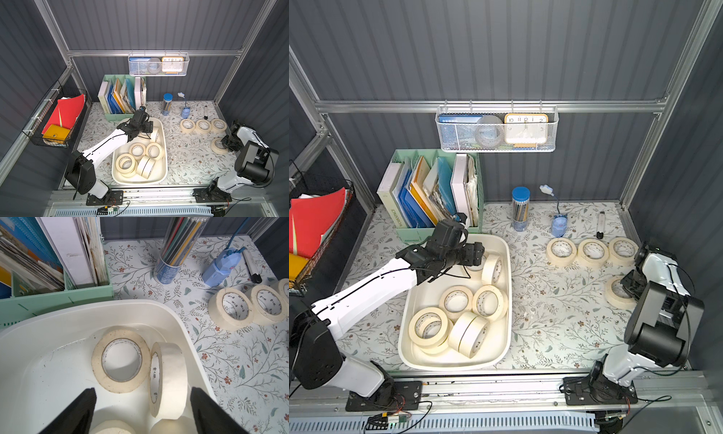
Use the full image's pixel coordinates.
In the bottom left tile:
Is the upright roll @ (168, 380) left or right of the robot hand?
=> right
If I'm looking through this camera, how far away is the flat roll @ (120, 361) in centimetres? Roughly is fine.
=> 28
Project the fingertip-to-upright roll @ (168, 380) vector onto the approach axis: how long is it in centimetres? Roughly is fine.
=> 6
For alignment with the flat roll @ (120, 361), is a rightward move of the end effector required?
=> No.
